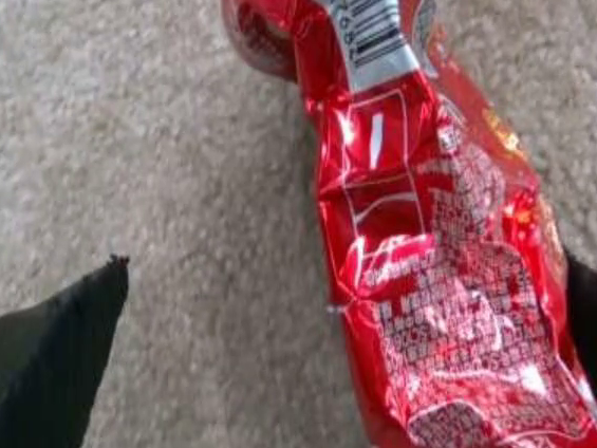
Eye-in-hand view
[INFO] the point at (150, 359) camera distance (inches): 5.5
[INFO] distance camera to the red packet at (442, 320) (inches): 3.7
[INFO] depth at the point at (245, 182) (inches): 5.6
[INFO] the point at (346, 142) camera depth (inches): 3.8
[INFO] camera-to-point at (62, 310) distance (inches): 3.7
[INFO] camera range to the point at (108, 122) (inches): 5.9
